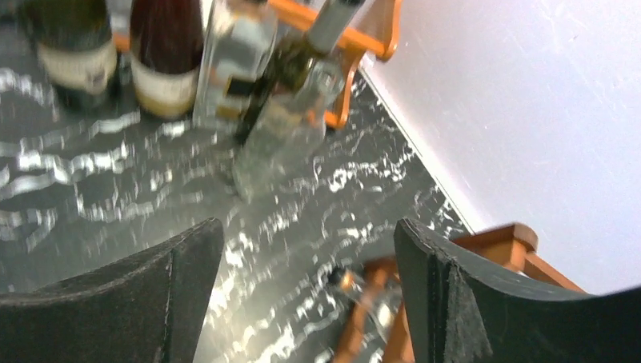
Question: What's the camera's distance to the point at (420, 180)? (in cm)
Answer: 63.4cm

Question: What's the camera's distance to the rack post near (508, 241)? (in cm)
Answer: 30.6cm

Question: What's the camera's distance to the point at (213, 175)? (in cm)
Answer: 48.0cm

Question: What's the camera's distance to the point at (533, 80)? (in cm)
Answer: 48.1cm

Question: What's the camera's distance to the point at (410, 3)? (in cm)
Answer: 56.0cm

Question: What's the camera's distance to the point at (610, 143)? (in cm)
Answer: 44.7cm

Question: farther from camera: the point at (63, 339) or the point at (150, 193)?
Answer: The point at (150, 193)

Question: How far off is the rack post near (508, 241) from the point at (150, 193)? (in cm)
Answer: 40.7cm

